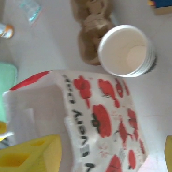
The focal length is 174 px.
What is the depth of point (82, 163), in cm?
21.2
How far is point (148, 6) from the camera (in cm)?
44.0
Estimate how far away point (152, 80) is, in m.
0.43
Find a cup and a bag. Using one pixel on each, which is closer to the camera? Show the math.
Cup: pixel (127, 56), depth ≈ 40.2 cm
Bag: pixel (98, 121), depth ≈ 27.1 cm
Comparison: 27.1 < 40.2
Closer to the camera: bag
